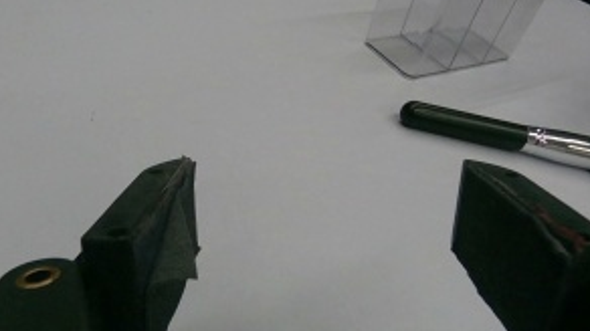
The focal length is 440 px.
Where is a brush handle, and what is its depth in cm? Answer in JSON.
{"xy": [479, 130], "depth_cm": 27.5}
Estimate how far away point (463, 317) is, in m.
0.19
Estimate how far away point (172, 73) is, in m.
0.28
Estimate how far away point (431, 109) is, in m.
0.28
